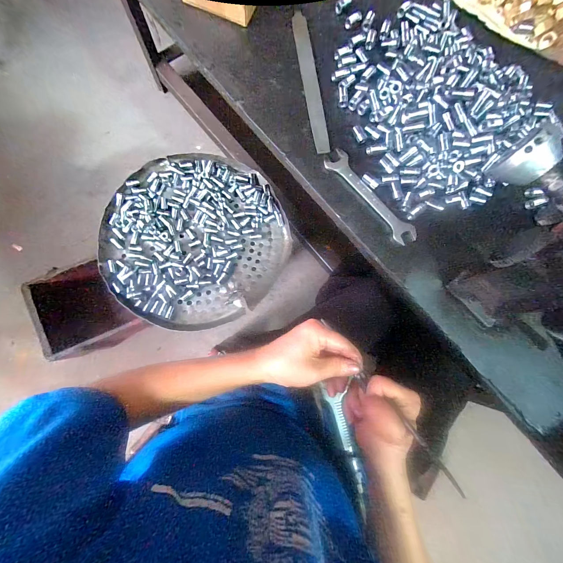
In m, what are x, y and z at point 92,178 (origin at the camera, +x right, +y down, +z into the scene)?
(-0.813, -0.443, 1.115)

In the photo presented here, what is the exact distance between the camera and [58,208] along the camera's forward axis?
3.454ft

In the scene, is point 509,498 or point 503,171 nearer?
point 503,171

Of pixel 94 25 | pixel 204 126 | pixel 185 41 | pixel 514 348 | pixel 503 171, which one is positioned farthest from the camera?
pixel 94 25

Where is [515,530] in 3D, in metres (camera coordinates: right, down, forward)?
(0.946, 1.006, 1.061)

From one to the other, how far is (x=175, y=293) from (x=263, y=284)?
18.4cm

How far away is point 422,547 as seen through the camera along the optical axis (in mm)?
288

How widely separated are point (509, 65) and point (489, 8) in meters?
0.15

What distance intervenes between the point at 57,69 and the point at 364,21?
1.27 meters

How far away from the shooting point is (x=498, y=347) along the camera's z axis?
381 mm

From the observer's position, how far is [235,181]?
1.921 feet

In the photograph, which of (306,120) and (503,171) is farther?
(306,120)

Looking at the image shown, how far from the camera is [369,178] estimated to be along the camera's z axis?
0.39 metres

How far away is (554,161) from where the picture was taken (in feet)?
0.72

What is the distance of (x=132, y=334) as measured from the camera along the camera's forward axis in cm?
82.3

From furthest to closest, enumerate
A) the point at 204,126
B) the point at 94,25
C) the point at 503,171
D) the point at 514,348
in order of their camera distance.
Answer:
the point at 94,25, the point at 204,126, the point at 514,348, the point at 503,171

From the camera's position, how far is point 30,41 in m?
1.01

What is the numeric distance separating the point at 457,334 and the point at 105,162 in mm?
1371

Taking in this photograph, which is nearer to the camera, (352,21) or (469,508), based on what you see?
(352,21)

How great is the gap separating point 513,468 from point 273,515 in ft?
4.67

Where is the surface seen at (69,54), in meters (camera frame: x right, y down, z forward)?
(-0.849, -0.911, 1.033)

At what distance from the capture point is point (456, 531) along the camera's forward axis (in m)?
1.18

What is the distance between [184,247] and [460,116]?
1.764 ft
